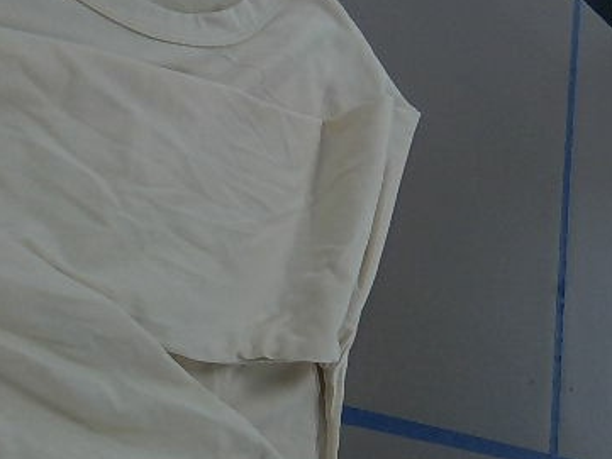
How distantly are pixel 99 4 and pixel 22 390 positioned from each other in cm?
17.5

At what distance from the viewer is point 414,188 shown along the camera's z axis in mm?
504

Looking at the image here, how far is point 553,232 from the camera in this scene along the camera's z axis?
24.27 inches

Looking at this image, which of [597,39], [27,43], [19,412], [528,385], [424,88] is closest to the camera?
[19,412]

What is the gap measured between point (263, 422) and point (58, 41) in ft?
0.665

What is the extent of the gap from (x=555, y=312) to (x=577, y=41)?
245 millimetres

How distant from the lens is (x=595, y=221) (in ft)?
2.191

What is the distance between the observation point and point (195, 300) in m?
0.369

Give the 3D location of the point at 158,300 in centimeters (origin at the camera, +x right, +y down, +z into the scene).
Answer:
(-6.7, 3.2, 35.4)

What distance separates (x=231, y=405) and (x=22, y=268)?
125 millimetres

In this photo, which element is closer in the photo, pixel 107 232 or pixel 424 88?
pixel 107 232

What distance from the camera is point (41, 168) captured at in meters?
0.327

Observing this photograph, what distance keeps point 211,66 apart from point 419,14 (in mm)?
192

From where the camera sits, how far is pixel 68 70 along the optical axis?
1.118 feet

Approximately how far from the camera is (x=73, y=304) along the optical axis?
0.317 metres

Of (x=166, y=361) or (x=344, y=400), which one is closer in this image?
(x=166, y=361)

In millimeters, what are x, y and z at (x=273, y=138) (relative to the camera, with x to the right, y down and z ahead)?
(-17, -49, 424)

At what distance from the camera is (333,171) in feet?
1.440

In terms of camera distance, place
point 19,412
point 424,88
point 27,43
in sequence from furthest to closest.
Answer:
point 424,88
point 27,43
point 19,412

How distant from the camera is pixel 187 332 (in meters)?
0.362

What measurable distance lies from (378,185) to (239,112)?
0.088 meters

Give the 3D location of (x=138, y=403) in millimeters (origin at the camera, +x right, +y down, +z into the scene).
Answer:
(-72, 75, 337)
